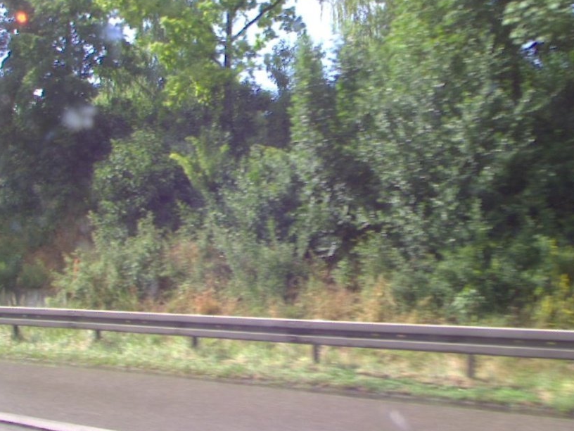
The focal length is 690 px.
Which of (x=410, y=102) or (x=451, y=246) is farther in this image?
(x=410, y=102)

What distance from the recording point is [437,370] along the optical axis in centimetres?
855

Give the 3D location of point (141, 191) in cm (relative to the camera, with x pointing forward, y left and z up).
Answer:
(1640, 348, 55)

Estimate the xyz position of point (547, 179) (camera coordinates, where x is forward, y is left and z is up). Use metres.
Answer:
(11.66, -4.26, 0.56)

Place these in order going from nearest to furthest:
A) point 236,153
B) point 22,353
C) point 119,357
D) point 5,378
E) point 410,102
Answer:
point 5,378 → point 119,357 → point 22,353 → point 410,102 → point 236,153

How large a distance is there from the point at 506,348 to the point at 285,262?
6.42 metres

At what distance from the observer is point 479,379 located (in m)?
8.18

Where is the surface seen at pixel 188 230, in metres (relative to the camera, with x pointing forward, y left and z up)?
(15.59, 2.24, -0.34)

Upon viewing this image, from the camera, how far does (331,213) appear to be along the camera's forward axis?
1379 centimetres

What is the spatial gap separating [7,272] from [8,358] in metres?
6.22

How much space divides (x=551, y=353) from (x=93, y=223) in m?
10.9

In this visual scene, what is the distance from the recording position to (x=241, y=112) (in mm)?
19869

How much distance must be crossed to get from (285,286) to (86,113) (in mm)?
9563

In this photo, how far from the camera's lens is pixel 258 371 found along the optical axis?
8.96 metres

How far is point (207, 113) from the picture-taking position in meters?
18.7

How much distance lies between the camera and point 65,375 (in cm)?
913

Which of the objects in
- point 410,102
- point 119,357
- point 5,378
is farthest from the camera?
point 410,102

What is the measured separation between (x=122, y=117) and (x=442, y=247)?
513 inches

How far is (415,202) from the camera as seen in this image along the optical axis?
12895 millimetres

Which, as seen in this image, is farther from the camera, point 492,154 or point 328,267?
point 328,267

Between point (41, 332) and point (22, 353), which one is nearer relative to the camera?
point (22, 353)

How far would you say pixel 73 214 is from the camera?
19.3 meters

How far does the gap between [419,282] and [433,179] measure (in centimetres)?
211
